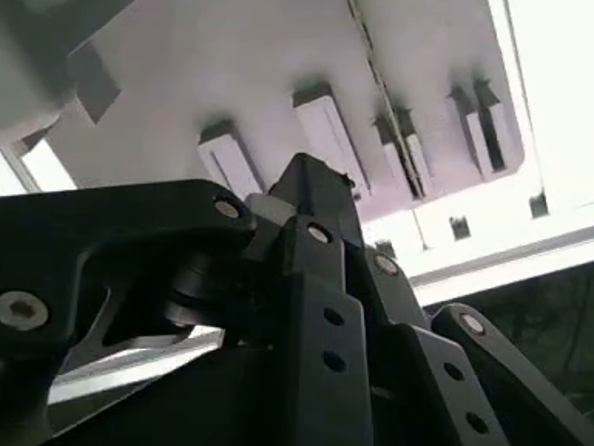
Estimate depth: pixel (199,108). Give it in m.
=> about 0.277 m
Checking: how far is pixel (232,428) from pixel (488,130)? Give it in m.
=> about 0.218 m
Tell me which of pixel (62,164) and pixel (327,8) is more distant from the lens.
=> pixel (62,164)
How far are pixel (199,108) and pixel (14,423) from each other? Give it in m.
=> about 0.220 m
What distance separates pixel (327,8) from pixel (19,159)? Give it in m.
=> about 0.170 m
